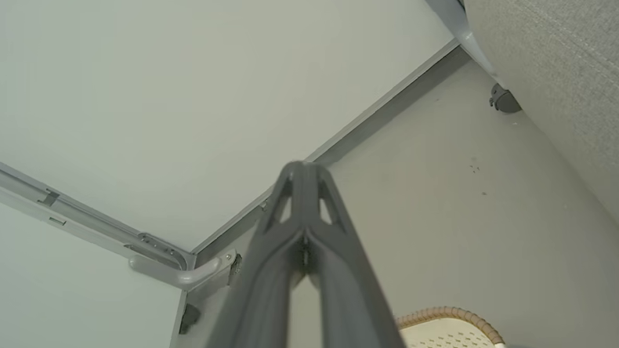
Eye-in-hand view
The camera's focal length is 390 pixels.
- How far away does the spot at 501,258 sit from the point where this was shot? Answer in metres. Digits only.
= 0.577
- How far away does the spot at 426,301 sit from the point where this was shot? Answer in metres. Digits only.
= 0.633
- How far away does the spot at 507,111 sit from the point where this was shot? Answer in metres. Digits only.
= 0.685
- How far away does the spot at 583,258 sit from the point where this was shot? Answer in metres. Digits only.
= 0.502
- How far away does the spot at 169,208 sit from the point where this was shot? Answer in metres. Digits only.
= 1.040
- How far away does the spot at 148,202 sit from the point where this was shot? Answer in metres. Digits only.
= 1.022
